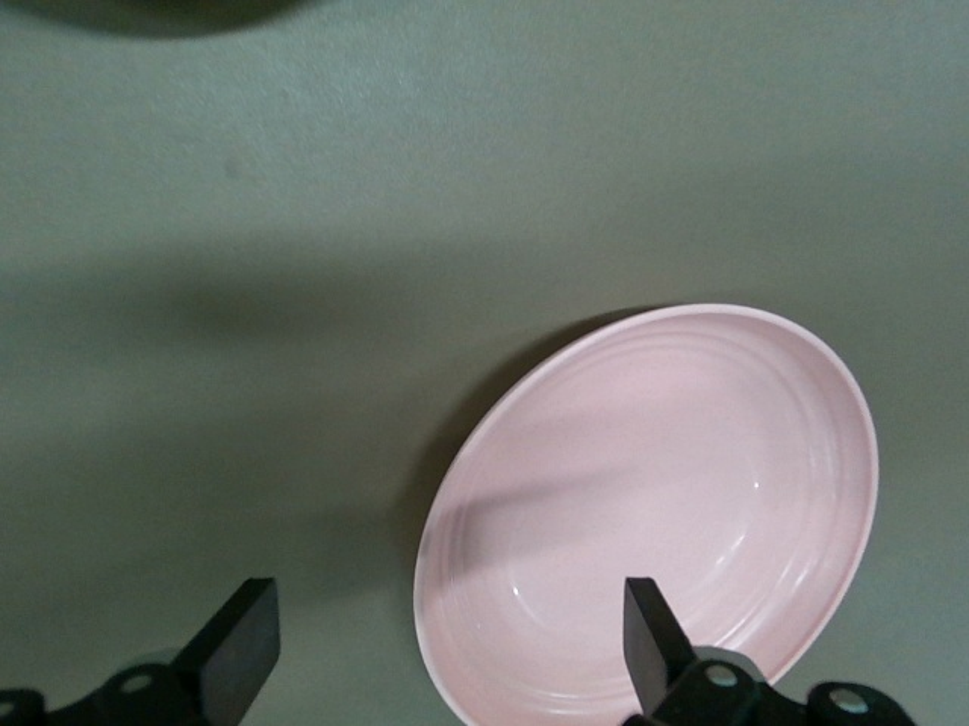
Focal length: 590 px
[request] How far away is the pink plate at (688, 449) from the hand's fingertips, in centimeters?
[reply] 12.2 centimeters.
